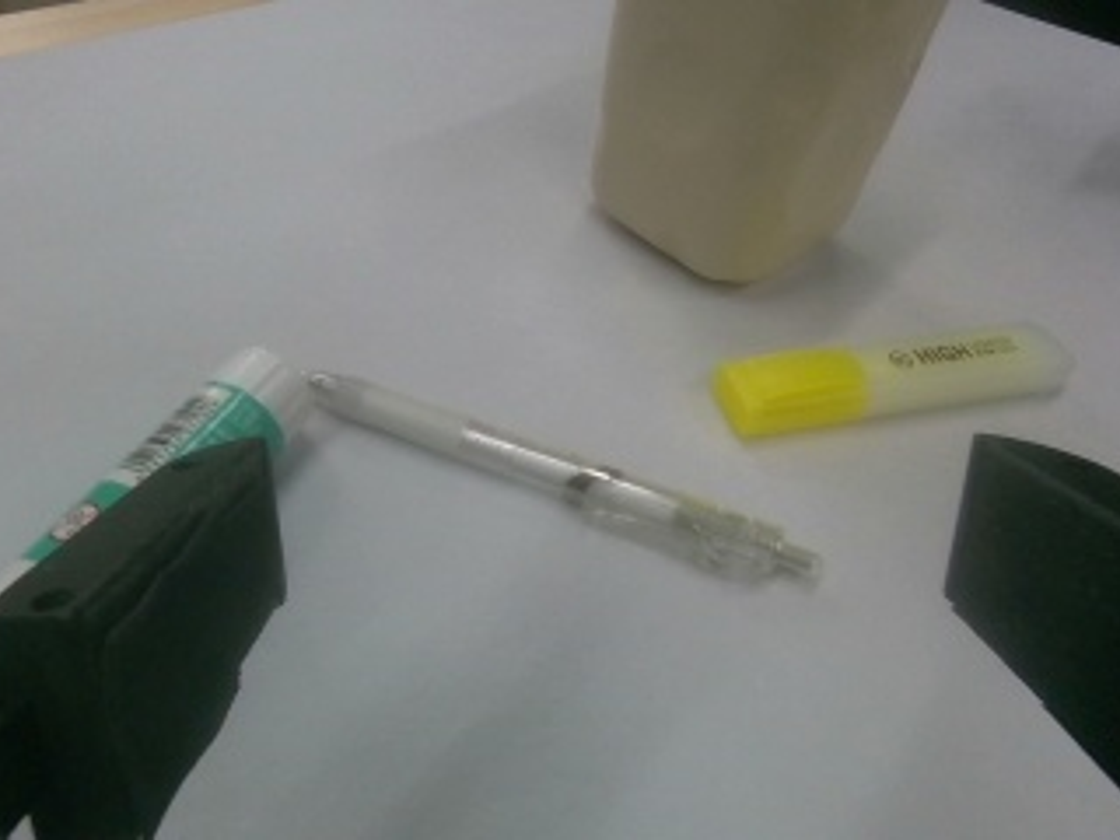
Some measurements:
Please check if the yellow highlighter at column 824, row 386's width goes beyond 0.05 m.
No.

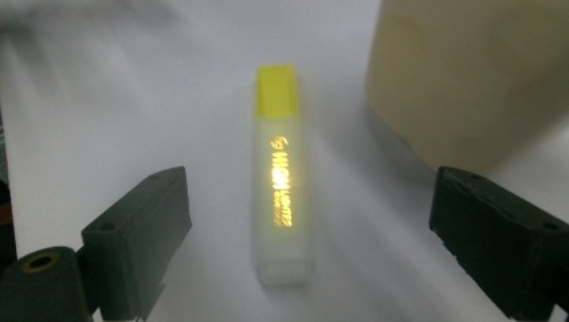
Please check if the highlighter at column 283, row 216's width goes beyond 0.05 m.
No.

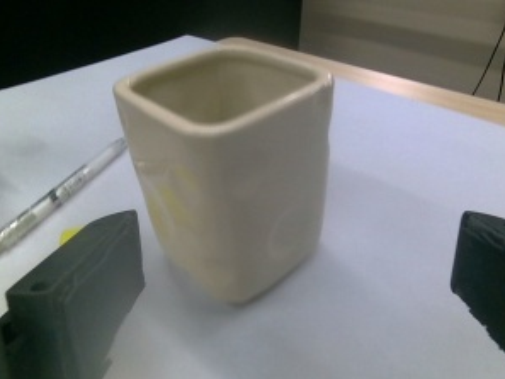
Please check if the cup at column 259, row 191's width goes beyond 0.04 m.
Yes.

